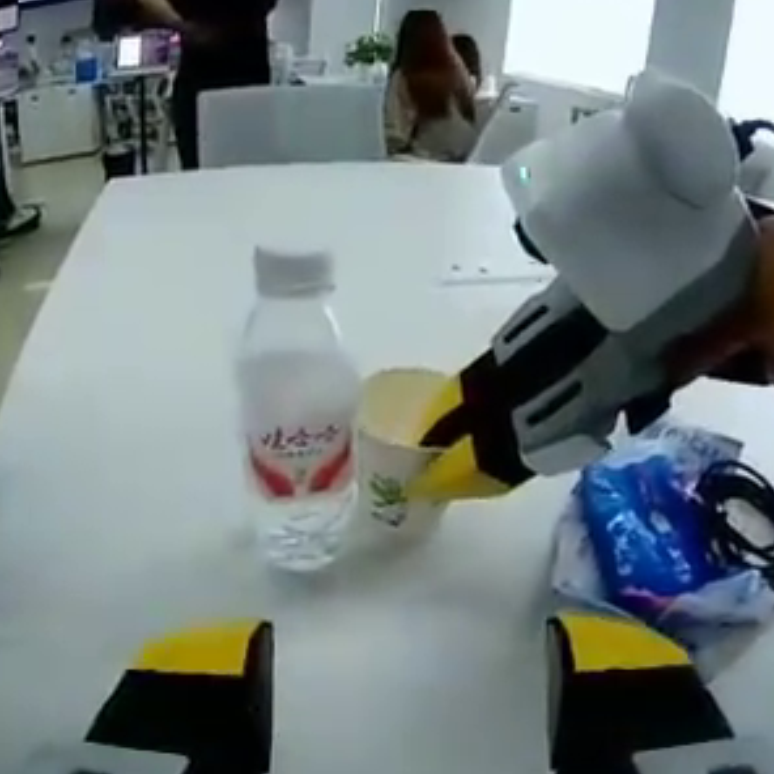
- The paper cup at x=398, y=398 to the bottle at x=299, y=385, how far? Use a full sentence.
- The paper cup at x=398, y=398 and the bottle at x=299, y=385 sit about 95 millimeters from each other.
- What's the actual width across the bottle? Use a full sentence.
- The real-world width of the bottle is close to 48 millimeters.
- Check which of the paper cup and the bottle is farther from the camera. Use a full sentence.
- Of the paper cup and the bottle, the one sitting further away is the paper cup.
